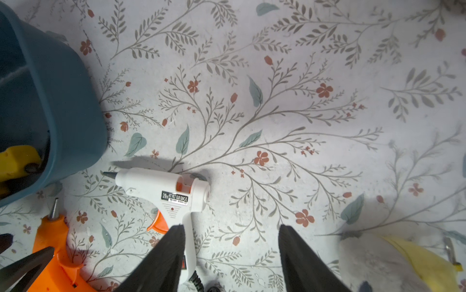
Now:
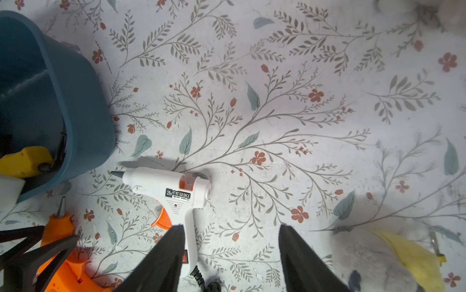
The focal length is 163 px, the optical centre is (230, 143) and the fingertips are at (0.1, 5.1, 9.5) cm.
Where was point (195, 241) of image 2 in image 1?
[193, 245]
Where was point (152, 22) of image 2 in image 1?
[144, 9]
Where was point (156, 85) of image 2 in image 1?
[150, 79]
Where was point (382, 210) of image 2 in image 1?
[393, 214]
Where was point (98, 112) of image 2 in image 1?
[88, 108]
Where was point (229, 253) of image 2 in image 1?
[229, 257]
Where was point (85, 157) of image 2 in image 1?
[74, 157]
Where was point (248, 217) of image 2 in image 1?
[250, 221]
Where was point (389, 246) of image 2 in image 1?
[403, 255]
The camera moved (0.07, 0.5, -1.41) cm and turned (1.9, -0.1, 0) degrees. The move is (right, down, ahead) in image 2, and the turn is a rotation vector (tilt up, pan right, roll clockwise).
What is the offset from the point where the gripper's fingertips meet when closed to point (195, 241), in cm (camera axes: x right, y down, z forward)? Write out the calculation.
Match in image 1: (193, 245)
Lens distortion: small, but non-square pixels can throw off triangulation
Estimated depth ≈ 20.0 cm
Right of the camera ≈ -4.4 cm
Down from the camera ≈ 11.3 cm
Offset = (right, down, depth) - fingertips = (-4.4, 11.3, 20.0) - (0.1, 5.1, 9.5) = (-4.5, 6.2, 10.5) cm
Would closing now pinch that exact spot? no
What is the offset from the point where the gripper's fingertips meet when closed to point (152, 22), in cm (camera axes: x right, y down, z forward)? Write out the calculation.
Match in image 1: (144, 9)
Lens distortion: small
Without the rotation = (144, 9) rotated by (-1.9, 0.1, 0) degrees = (147, 18)
Disparity in x = 147 - 152 = -5 px, too small to triangulate
Estimated depth ≈ 20.4 cm
Right of the camera ≈ -9.9 cm
Down from the camera ≈ -14.1 cm
Offset = (right, down, depth) - fingertips = (-9.9, -14.1, 20.4) - (0.1, 5.1, 9.5) = (-10.0, -19.2, 10.9) cm
Would closing now pinch that exact spot? no
